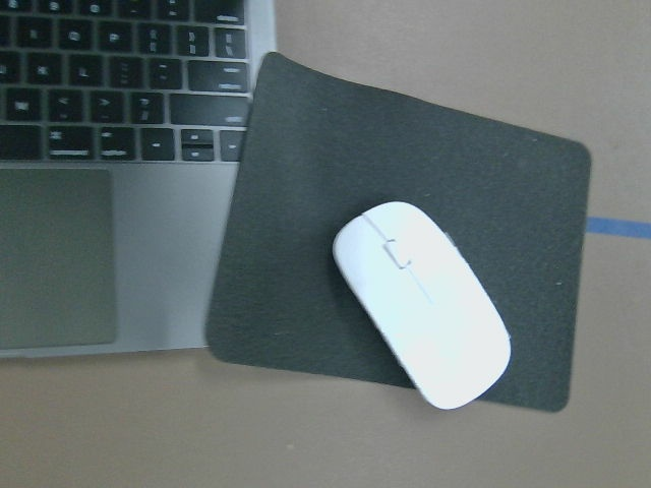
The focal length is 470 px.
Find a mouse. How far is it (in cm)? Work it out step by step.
Position in the image: (421, 294)
Endpoints: (366, 211), (485, 391)
Apparent size = √((485 - 366)² + (391 - 211)²) = 216 px
Actual size ≈ 11.0 cm
Distance = focal length · actual size / apparent size = 470 · 11.0 / 216 = 23.9 cm
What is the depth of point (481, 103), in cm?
28.0
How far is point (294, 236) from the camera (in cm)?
25.0
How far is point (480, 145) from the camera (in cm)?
27.6
